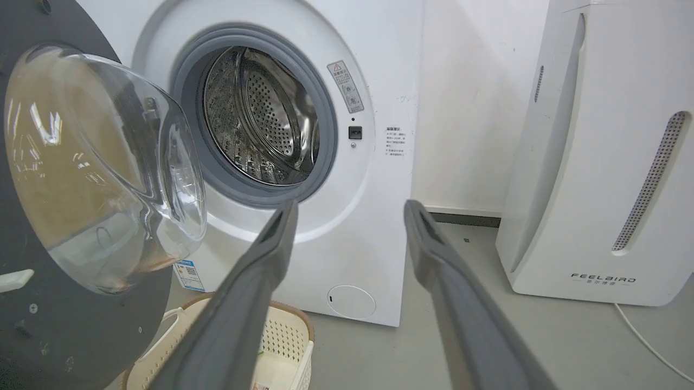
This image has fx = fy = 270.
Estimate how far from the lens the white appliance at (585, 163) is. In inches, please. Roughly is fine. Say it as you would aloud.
Twenty inches
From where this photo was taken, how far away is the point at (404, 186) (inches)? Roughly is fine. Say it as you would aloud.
Eighteen inches
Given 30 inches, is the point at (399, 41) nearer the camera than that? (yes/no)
Yes
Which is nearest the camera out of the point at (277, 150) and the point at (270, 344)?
The point at (270, 344)
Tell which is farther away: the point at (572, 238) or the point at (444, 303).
The point at (572, 238)
